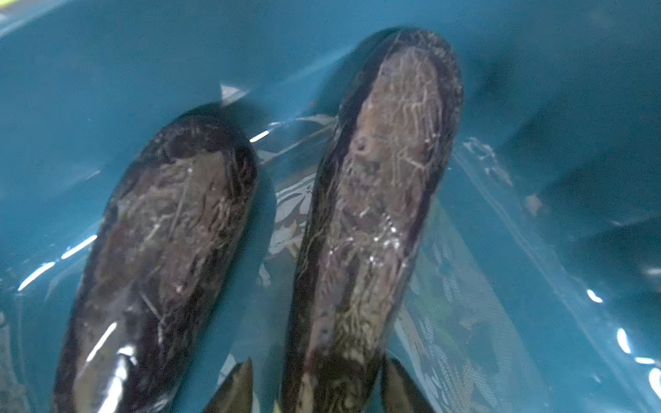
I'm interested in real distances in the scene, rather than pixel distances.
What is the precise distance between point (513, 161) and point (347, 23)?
3.09 inches

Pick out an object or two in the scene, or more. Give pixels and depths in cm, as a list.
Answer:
- eggplant [378, 223]: 8.8 cm
- blue bin [577, 86]: 8.9 cm

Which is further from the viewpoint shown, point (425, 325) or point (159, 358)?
point (425, 325)

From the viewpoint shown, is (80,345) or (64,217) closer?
(80,345)

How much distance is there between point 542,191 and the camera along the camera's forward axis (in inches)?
4.46

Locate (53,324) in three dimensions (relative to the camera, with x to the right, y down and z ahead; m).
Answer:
(-0.108, 0.043, 0.108)

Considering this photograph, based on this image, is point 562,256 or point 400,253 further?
point 562,256

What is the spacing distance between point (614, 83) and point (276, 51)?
9.8cm

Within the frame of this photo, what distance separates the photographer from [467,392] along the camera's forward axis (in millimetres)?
111

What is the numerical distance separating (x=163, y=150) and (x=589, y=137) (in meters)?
0.132

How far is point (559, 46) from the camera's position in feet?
0.289

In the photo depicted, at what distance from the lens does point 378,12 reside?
4.05 inches

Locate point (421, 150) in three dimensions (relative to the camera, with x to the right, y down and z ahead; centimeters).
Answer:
(2.8, -1.6, 9.3)

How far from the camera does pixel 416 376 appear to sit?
0.112 metres

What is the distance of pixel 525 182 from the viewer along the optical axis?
117 millimetres

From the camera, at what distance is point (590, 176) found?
9.8 cm

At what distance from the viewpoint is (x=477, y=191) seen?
0.123 meters

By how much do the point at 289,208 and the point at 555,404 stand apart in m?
0.120
